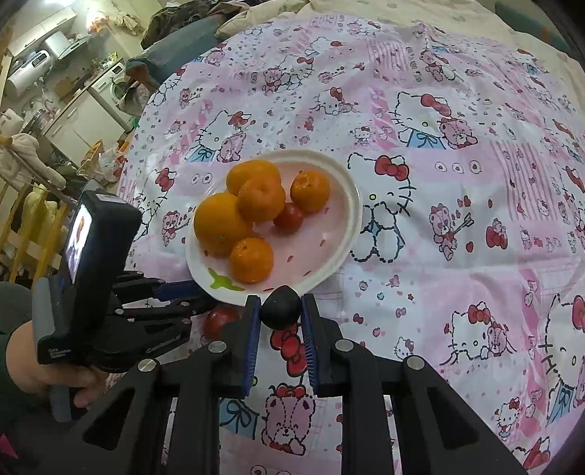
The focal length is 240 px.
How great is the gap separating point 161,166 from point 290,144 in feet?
0.72

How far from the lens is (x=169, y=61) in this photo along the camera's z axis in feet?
1.30

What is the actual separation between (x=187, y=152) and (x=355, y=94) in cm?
29.1

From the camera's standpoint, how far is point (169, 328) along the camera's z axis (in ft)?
0.48

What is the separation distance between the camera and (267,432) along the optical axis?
146 millimetres

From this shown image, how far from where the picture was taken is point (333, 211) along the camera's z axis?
0.24m

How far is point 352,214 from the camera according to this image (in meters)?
0.21

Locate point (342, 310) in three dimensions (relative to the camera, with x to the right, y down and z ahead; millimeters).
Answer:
(42, 60, 186)

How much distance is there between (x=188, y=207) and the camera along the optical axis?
0.30 metres

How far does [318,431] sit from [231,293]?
142mm

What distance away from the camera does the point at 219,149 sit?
0.33 meters

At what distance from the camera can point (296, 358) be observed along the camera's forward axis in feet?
0.59

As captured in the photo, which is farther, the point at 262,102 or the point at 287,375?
the point at 262,102

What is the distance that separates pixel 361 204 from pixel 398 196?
4.3 centimetres

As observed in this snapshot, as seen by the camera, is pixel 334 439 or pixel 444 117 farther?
pixel 444 117

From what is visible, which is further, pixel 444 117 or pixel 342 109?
pixel 342 109

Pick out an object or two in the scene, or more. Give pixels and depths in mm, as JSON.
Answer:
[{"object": "white plate", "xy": [344, 180], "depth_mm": 238}, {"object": "pink Hello Kitty cloth", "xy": [462, 172], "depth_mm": 202}, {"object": "small red tomato", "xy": [289, 217], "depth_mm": 235}]

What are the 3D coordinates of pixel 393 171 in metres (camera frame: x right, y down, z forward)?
(0.112, -0.073, 0.235)
